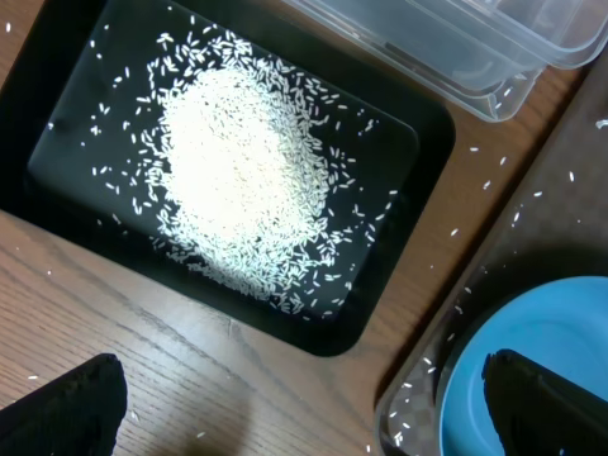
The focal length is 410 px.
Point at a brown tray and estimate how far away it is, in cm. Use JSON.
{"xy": [584, 232], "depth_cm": 31.9}
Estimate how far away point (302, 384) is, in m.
0.312
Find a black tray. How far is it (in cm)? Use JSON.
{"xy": [29, 171], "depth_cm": 28.7}
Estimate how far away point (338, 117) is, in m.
0.302
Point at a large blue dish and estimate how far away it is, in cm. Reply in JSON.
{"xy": [593, 327], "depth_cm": 31.6}
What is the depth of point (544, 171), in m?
0.315
